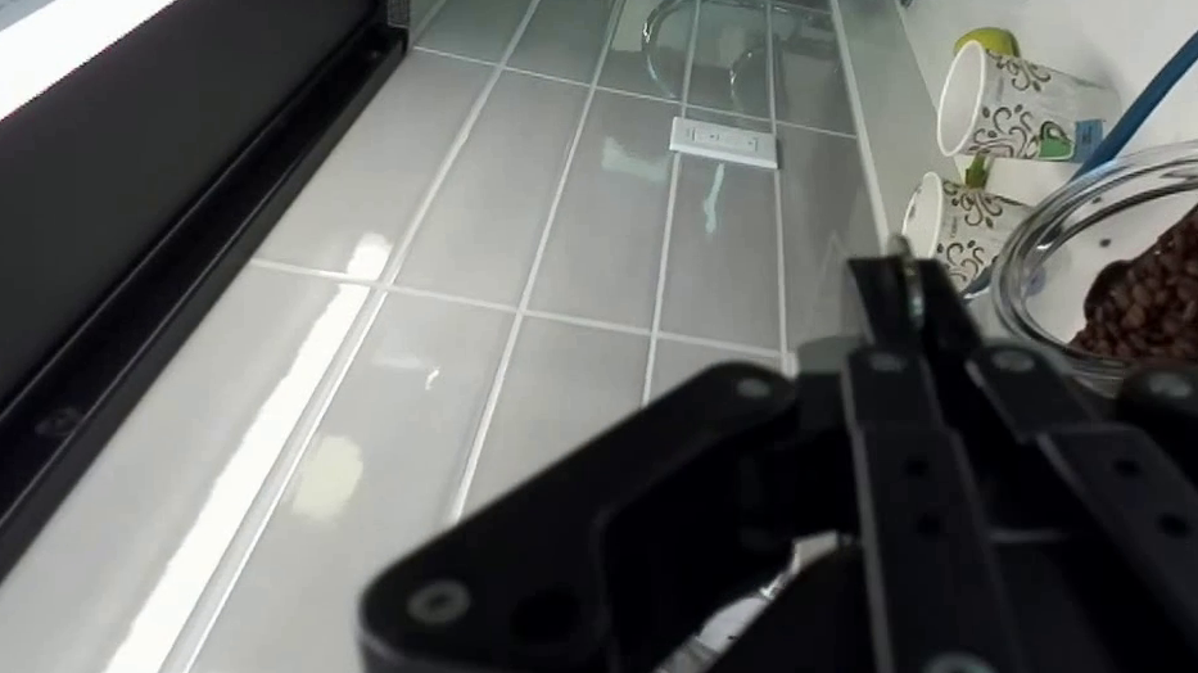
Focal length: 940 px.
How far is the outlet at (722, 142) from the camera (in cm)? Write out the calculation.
Actual size ≈ 11.4 cm
Endpoints: (671, 133), (776, 153)
Size in the image = √((776 - 671)² + (153 - 133)²) = 107 px
Distance from the camera = focal length · actual size / size in the image = 940 · 11.4 / 107 = 100.1 cm
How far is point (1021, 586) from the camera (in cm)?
8.8
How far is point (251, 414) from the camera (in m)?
0.575
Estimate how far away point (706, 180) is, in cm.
92.7
